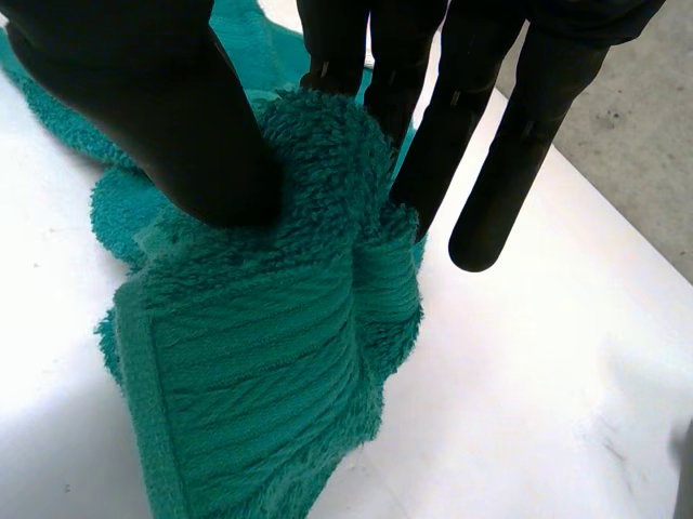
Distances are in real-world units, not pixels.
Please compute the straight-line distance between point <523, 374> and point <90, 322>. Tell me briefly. About 252 mm apart.
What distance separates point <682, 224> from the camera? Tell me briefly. Estimated at 534 mm.
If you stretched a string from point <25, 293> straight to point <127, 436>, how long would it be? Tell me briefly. Best guess: 69 mm.
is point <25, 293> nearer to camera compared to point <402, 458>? Yes
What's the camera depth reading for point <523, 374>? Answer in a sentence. Point <523, 374> sits about 280 mm away.
